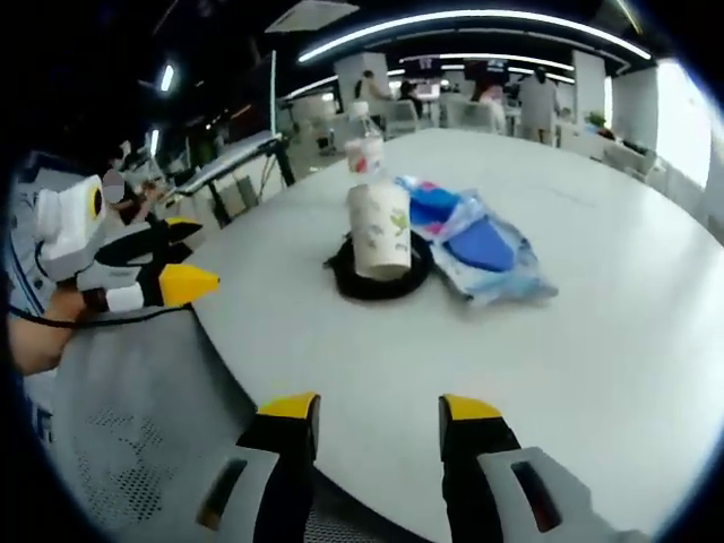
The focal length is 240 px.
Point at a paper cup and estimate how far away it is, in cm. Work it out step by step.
Pixel: (378, 204)
Endpoints: (377, 183), (381, 280)
Size in pixels = sqrt((381 - 377)**2 + (280 - 183)**2) = 97 px
Real size ~ 9.4 cm
Depth = focal length * real size / size in pixels = 240 * 9.4 / 97 = 23.3 cm
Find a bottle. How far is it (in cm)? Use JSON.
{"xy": [365, 146], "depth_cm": 31.0}
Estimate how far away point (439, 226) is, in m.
0.28
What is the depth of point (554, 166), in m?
0.48
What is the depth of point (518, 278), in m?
0.20
